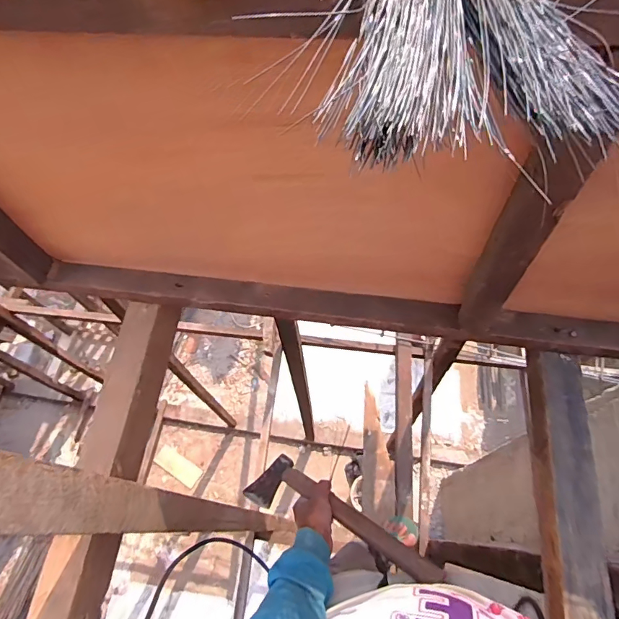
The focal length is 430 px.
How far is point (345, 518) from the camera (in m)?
0.70
